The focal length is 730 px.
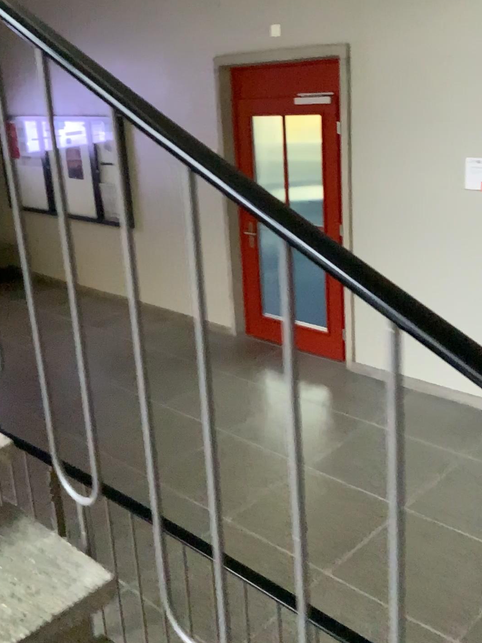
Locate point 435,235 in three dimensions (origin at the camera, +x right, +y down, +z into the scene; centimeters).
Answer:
(132, -58, 493)

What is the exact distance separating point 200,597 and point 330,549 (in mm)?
641

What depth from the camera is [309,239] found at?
0.83m

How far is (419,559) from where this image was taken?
365 centimetres

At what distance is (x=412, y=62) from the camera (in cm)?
471

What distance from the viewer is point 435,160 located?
479cm

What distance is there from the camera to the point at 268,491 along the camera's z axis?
156 inches

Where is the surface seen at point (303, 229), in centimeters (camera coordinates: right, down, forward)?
(7, -11, 83)

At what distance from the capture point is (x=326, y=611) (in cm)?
305

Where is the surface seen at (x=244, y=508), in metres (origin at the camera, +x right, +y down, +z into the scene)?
(0.02, 0.98, 3.90)

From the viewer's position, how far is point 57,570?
128cm

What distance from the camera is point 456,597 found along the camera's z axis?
336 cm

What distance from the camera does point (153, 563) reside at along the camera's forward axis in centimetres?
248
